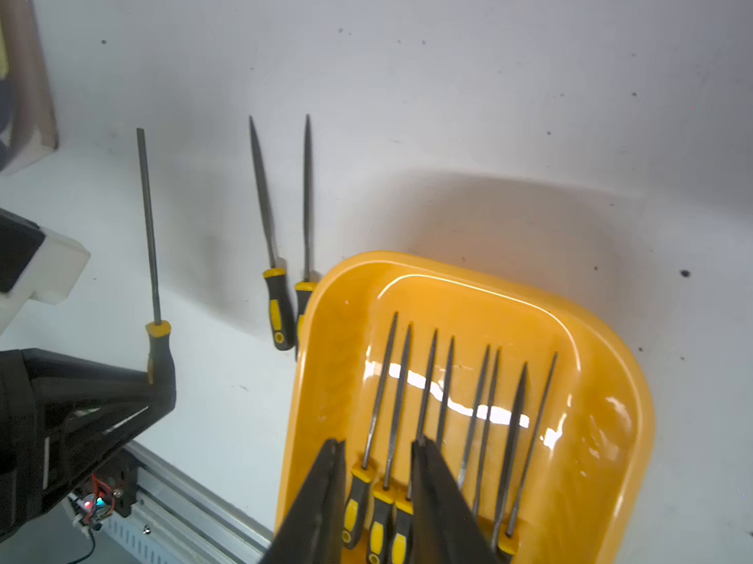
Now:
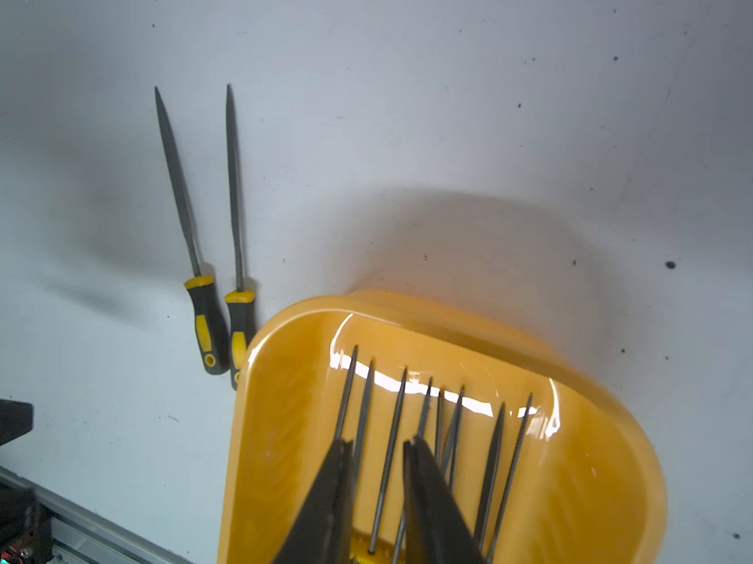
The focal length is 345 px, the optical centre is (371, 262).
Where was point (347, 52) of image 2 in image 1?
[404, 88]
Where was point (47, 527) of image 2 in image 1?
[135, 475]
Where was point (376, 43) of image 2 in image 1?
[428, 81]
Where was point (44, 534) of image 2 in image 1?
[132, 479]
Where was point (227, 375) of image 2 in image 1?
[292, 351]
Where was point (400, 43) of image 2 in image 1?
[448, 81]
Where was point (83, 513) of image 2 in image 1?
[162, 464]
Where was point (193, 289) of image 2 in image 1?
[269, 278]
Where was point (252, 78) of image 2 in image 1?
[327, 109]
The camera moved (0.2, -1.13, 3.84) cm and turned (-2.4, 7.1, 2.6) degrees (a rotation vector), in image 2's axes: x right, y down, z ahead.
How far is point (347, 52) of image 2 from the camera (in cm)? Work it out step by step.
Same point in image 1: (404, 88)
Lens distortion: small, but non-square pixels can throw off triangulation
Depth by eye ≈ 18.3 cm
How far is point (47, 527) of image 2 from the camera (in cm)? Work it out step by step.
Same point in image 1: (135, 475)
Lens distortion: small, but non-square pixels can throw off triangulation
Depth by eye ≈ 32.2 cm
